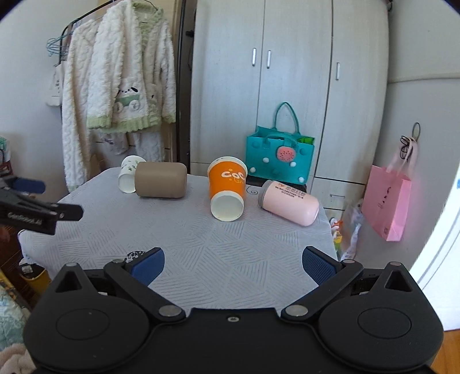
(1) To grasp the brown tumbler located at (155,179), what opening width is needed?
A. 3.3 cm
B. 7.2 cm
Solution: B
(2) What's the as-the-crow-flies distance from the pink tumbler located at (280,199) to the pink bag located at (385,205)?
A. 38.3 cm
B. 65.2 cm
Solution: B
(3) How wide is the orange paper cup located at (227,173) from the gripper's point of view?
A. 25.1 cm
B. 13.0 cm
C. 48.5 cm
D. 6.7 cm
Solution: D
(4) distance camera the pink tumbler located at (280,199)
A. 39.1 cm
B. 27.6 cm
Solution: A
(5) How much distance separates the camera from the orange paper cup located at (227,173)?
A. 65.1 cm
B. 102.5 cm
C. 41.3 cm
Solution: C
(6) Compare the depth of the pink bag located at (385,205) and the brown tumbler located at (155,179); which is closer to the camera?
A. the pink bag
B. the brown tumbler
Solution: B
